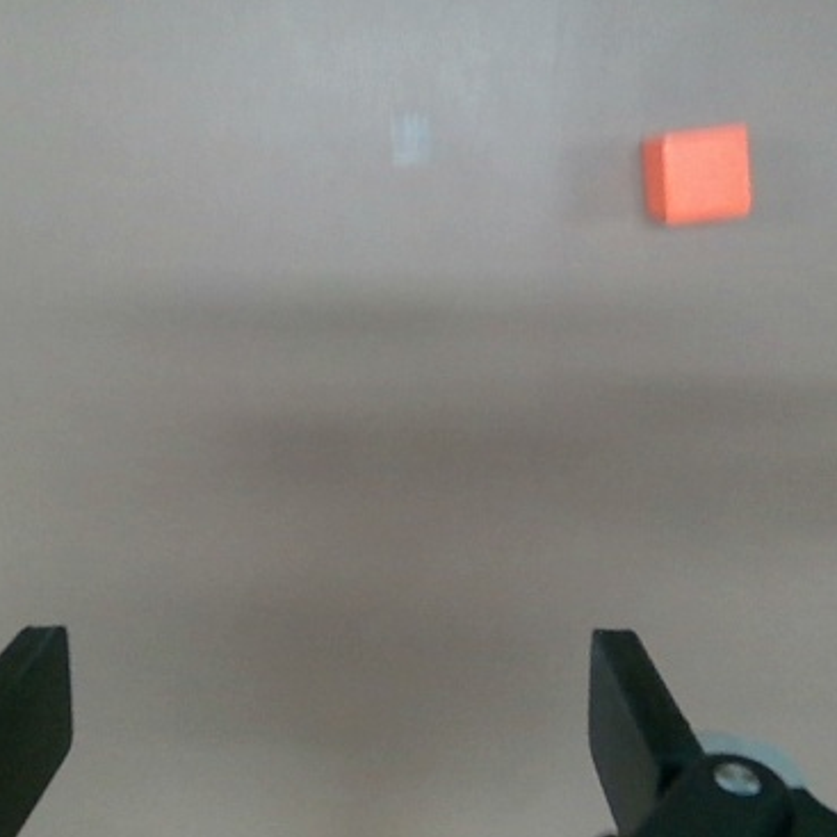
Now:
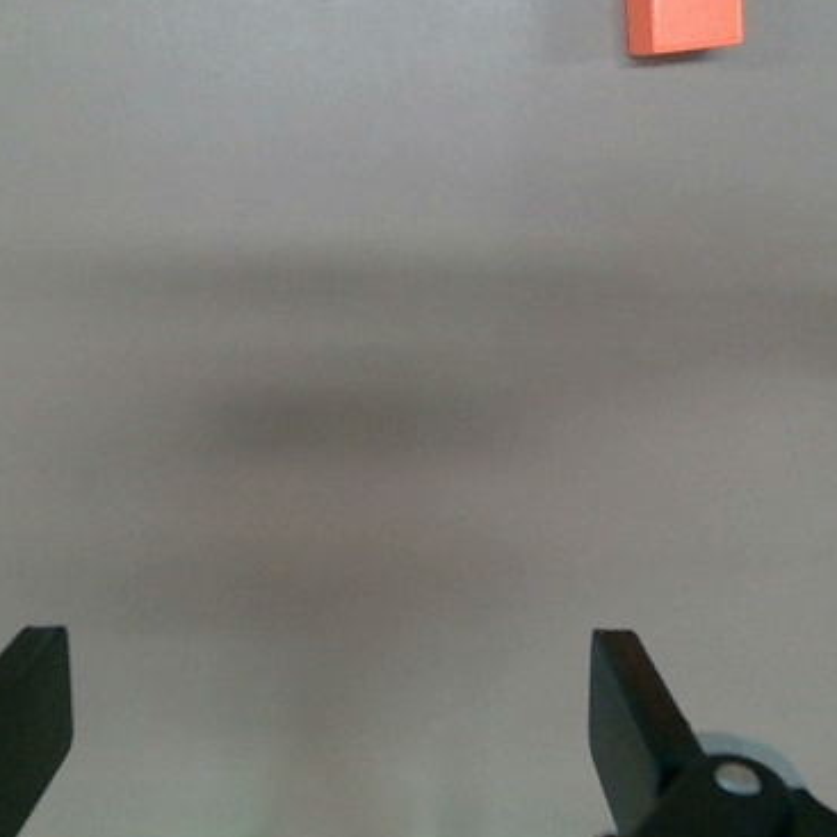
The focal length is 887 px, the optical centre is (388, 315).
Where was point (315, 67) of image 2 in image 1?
[360, 227]
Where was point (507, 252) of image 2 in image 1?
[535, 392]
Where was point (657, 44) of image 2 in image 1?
[672, 209]
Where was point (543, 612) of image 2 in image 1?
[571, 732]
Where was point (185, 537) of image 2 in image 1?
[232, 650]
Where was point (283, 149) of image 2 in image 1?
[330, 299]
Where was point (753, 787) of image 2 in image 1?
on the gripper
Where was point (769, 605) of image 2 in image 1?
[794, 733]
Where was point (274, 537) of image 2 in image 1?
[315, 652]
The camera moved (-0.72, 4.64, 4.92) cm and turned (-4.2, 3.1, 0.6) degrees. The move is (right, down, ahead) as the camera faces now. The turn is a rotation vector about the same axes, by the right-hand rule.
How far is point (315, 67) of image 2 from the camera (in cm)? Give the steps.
Same point in image 1: (360, 227)
Lens distortion: small
Without the rotation = (360, 227) rotated by (4.2, -3.1, -0.6) degrees = (310, 161)
Shift in y = 161 − 67 = 94 px
Pixels from centre = 161 − 315 = -154 px
Depth = (focal length × move down − pixels from centre × move ahead) ÷ shift = (887 × 4.64 − (-154) × 4.92) ÷ 94 = (4115.68 − (-757.68)) ÷ 94 = 4873.36 ÷ 94 = 51.8 cm
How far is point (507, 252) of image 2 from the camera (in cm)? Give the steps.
Same point in image 1: (535, 392)
Lens distortion: small
Without the rotation = (535, 392) rotated by (4.2, -3.1, -0.6) degrees = (486, 325)
Shift in y = 325 − 252 = 73 px
Pixels from centre = 325 − 315 = 10 px
Depth = (focal length × move down − pixels from centre × move ahead) ÷ shift = (887 × 4.64 − 10 × 4.92) ÷ 73 = (4115.68 − 49.2) ÷ 73 = 4066.48 ÷ 73 = 55.7 cm
